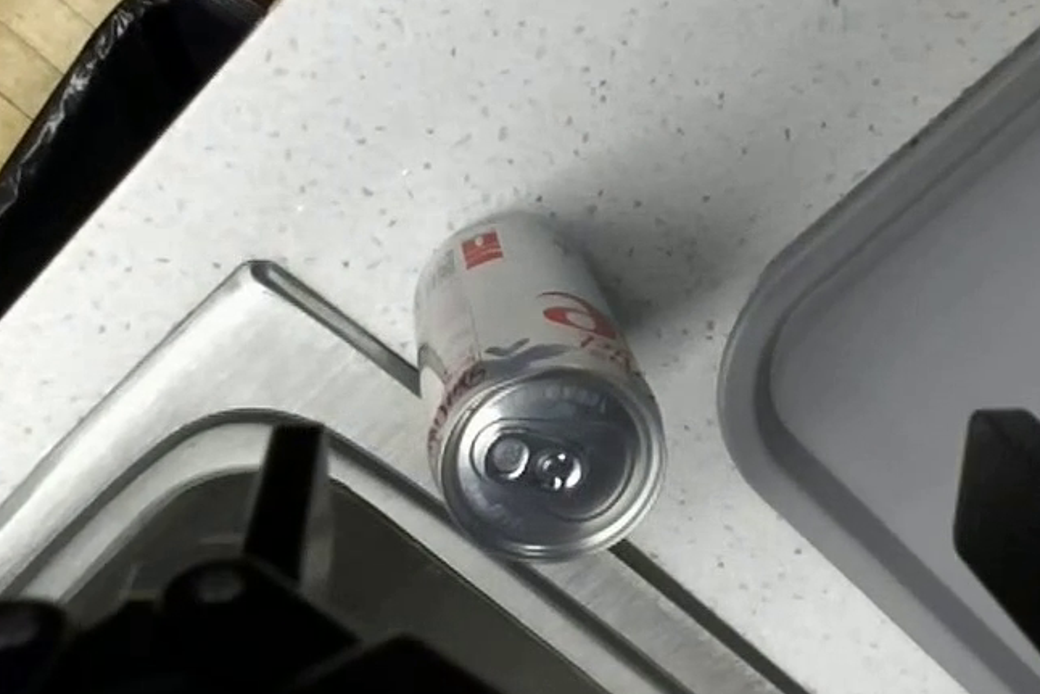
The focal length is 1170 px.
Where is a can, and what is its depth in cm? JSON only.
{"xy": [546, 427], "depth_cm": 27.1}
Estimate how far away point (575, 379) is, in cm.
26.8
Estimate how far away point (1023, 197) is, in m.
0.36
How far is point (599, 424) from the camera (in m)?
0.27
